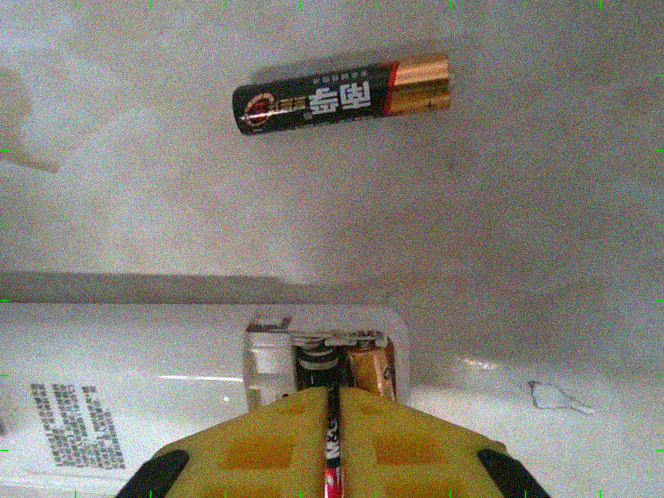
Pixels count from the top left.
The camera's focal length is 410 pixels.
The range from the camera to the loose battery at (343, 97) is 77 mm.
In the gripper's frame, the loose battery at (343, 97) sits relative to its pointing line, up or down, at 66 mm up.
